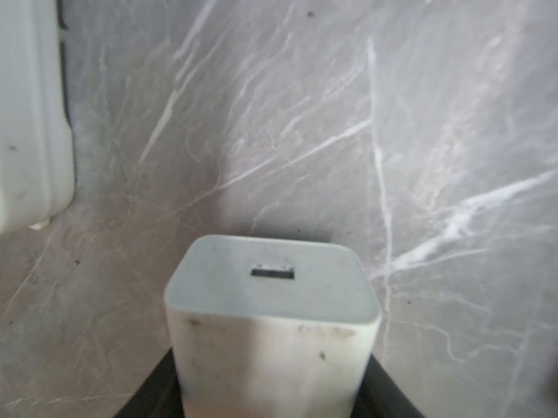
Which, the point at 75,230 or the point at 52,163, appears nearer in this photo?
the point at 52,163

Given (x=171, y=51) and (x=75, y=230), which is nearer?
(x=171, y=51)

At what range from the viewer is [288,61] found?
71 millimetres

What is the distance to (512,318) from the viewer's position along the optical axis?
0.090 metres

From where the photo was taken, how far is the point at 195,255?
69 mm

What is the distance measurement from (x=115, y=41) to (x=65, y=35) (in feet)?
0.067

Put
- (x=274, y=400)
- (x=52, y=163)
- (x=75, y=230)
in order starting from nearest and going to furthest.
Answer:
(x=274, y=400)
(x=52, y=163)
(x=75, y=230)

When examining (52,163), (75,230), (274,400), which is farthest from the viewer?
(75,230)

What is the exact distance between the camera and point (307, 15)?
0.066 metres

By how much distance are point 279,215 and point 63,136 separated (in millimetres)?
90

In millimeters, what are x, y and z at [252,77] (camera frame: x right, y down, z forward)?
(-9, -40, 74)

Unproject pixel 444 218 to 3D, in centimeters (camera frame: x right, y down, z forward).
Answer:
(5.4, 0.3, 8.1)

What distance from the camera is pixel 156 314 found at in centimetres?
12.6

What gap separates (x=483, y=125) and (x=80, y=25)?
132 mm

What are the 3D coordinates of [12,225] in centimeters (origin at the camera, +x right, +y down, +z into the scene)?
(-10.2, 0.6, 8.5)

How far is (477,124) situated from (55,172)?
149 millimetres

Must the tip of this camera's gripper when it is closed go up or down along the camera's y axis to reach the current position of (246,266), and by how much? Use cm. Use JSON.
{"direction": "up", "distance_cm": 3.4}

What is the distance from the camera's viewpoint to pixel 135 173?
0.313ft

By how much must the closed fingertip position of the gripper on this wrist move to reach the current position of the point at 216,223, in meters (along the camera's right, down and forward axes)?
(-0.022, -0.043, 0.002)

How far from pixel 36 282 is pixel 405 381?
209 millimetres

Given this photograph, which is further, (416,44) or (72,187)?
(72,187)

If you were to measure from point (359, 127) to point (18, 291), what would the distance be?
8.65 inches

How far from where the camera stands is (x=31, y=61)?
6.9cm

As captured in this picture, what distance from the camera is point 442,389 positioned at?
108 millimetres

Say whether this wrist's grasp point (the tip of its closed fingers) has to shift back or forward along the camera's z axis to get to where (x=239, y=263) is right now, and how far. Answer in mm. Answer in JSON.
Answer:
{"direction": "back", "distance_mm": 28}

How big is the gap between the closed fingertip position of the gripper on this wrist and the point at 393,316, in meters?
0.052

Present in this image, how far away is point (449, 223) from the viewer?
0.081m
